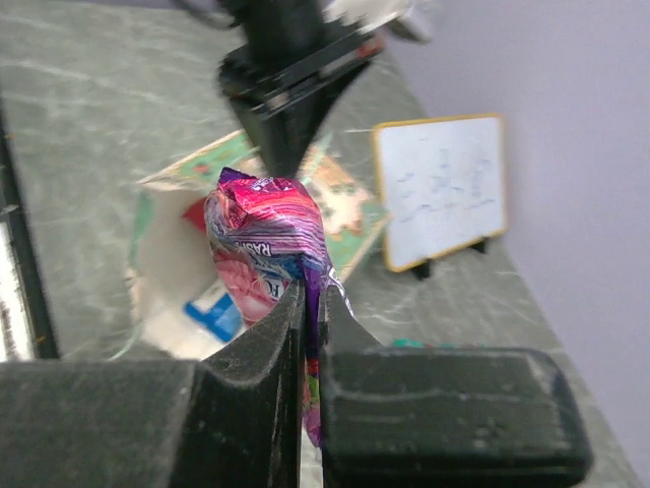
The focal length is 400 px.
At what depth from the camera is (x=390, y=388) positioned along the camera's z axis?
0.032 meters

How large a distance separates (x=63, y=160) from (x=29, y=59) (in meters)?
0.161

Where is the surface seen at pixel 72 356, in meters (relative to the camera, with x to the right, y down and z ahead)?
(-0.263, 0.116, 0.400)

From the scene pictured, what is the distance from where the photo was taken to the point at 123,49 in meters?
0.587

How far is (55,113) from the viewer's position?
0.503m

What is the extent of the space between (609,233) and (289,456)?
69.5 centimetres

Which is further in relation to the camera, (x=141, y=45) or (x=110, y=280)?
(x=141, y=45)

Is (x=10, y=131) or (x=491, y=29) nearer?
(x=10, y=131)

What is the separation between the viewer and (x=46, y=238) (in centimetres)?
43.7

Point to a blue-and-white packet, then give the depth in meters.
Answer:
[215, 306], 0.463 meters

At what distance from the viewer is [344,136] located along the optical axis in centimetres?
70.3

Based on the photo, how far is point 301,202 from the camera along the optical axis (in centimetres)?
14.6

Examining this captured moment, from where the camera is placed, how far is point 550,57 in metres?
0.622

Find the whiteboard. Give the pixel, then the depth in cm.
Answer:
(441, 183), 62.8 cm

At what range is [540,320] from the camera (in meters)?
0.709

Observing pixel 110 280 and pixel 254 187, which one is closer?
pixel 254 187

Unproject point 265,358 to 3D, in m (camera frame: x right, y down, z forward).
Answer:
(-0.013, 0.023, 0.078)

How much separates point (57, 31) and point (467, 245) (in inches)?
27.48

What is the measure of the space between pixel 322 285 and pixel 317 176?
0.910ft
